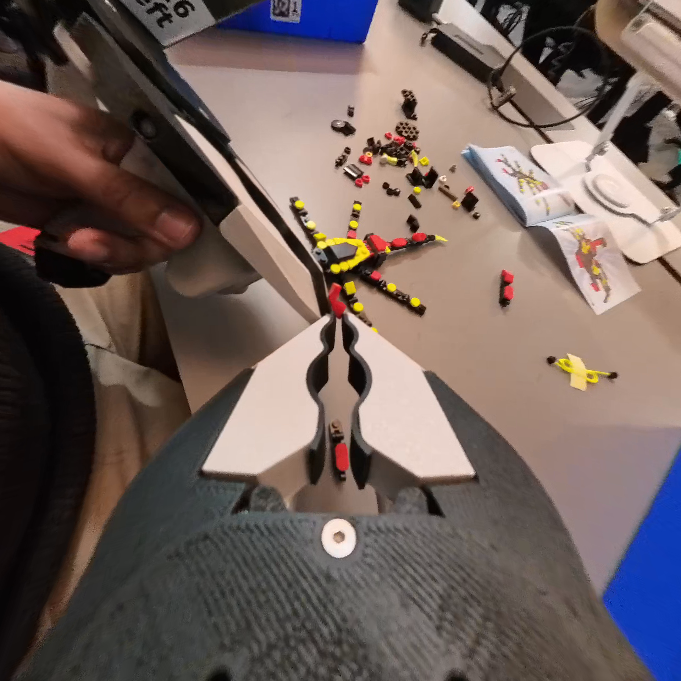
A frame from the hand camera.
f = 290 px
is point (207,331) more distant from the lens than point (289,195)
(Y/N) N.
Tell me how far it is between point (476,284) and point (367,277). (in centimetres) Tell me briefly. Somewhere around 11.9 cm.
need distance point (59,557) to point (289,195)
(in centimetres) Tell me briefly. roughly 30.8 cm
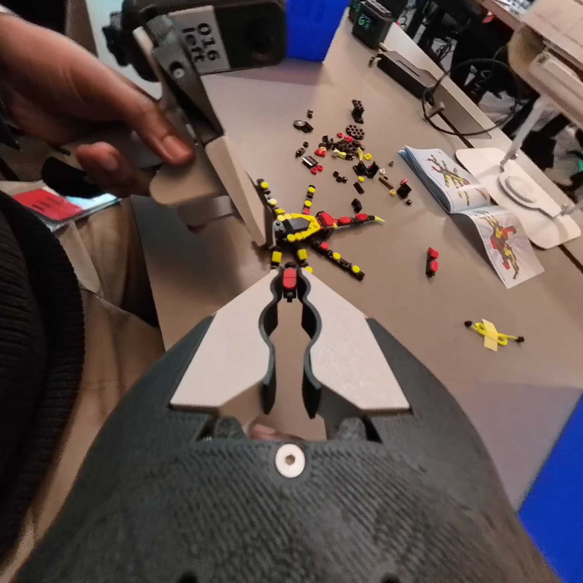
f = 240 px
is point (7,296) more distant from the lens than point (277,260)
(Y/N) N.
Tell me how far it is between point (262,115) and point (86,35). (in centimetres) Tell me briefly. Somewhere around 37.5 cm.
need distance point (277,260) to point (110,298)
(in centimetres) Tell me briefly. roughly 20.4 cm
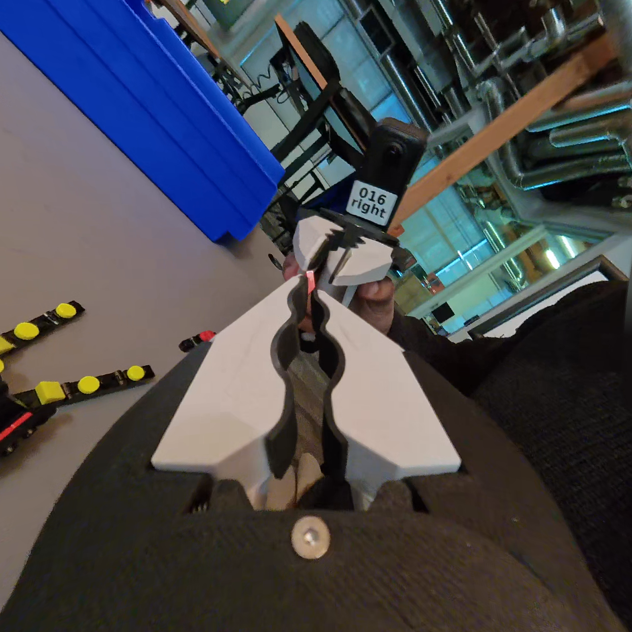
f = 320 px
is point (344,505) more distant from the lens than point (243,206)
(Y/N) N.
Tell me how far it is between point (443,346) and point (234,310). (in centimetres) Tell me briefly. Somewhere around 25.8 cm.
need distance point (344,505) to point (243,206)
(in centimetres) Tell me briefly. roughly 30.8 cm
